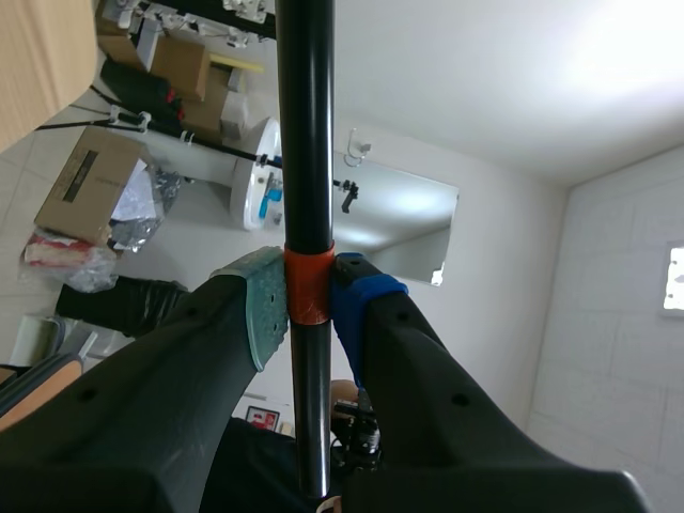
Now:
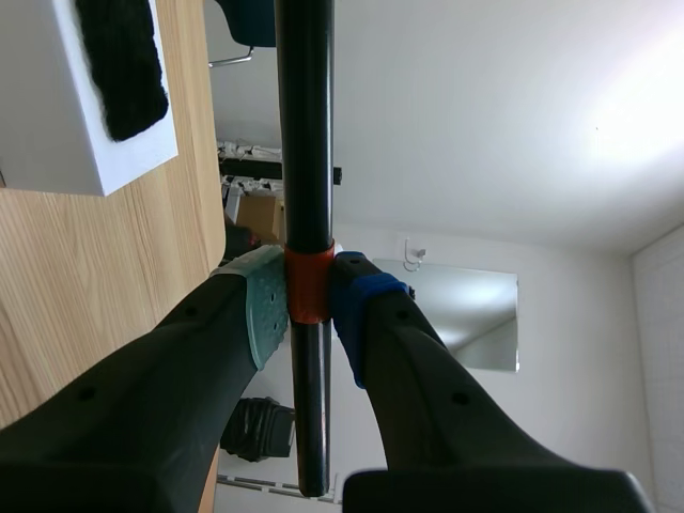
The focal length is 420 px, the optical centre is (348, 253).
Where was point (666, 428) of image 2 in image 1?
[557, 351]
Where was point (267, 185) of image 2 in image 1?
[194, 25]
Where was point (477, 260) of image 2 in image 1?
[422, 166]
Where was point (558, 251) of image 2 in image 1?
[504, 172]
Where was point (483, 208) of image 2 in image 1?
[443, 110]
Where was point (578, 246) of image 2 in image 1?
[525, 170]
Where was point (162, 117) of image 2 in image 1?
out of view
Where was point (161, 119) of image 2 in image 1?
out of view
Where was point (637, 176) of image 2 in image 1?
[613, 105]
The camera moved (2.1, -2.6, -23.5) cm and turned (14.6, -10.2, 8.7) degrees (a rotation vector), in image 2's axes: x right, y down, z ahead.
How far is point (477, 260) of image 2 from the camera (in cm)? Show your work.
In image 1: (422, 166)
Lens distortion: small
Corrected for the turn = (422, 166) rotated by (-14.6, 10.2, -8.7) degrees = (493, 256)
Parallax in x = 493 - 477 = 16 px
Pixels from centre = 493 - 348 = 145 px
Depth = (focal length * move right - pixels from centre * move ahead) / parallax = (420 * 2.1 - 145 * (-23.5)) / 16 = (882 - (-3407.5)) / 16 = 4289.5 / 16 = 268.1 cm
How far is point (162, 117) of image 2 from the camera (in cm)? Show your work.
In image 1: out of view, so can't triangulate
Depth ≈ 33.6 cm
